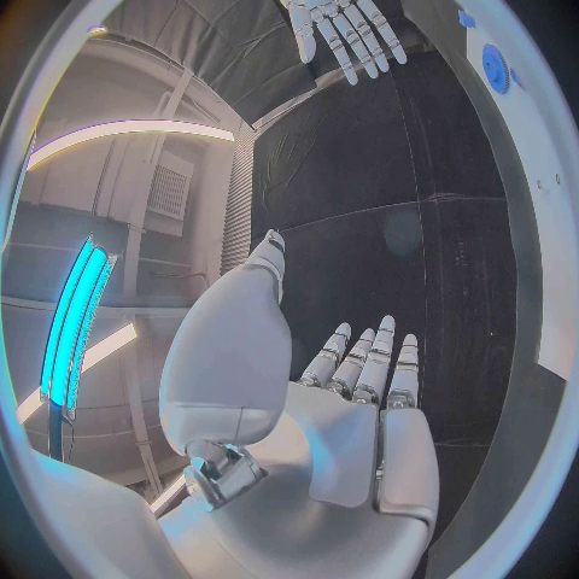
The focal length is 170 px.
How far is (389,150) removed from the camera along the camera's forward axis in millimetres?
555

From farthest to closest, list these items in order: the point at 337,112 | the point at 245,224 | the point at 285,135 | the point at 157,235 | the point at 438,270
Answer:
the point at 157,235 > the point at 245,224 > the point at 285,135 > the point at 337,112 > the point at 438,270

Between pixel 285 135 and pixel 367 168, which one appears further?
pixel 285 135

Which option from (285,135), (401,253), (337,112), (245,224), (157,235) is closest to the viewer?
(401,253)

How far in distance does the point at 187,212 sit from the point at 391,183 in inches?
96.03

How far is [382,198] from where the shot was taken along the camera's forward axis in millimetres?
592

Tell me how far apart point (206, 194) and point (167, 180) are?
25.81 inches

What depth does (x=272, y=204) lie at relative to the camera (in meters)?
1.001

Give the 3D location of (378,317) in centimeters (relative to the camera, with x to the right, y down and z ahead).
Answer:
(34.3, 8.2, 59.3)

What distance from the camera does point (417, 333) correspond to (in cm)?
49.2

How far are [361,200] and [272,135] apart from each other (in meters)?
0.869

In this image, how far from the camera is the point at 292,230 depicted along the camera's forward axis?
886 millimetres

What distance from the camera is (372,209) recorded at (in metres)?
0.622

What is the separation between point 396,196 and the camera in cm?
55.4

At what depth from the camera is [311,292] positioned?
0.794 meters

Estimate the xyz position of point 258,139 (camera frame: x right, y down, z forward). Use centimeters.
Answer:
(-27.8, -102.7, 112.7)

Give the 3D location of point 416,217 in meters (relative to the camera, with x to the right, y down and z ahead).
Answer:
(0.490, -0.234, 0.505)

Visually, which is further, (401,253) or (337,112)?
(337,112)

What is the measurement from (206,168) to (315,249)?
2.062m

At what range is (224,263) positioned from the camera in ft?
4.745

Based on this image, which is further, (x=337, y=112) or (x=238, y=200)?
(x=238, y=200)

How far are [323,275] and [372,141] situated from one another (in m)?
0.586

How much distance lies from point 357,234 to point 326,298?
0.271m
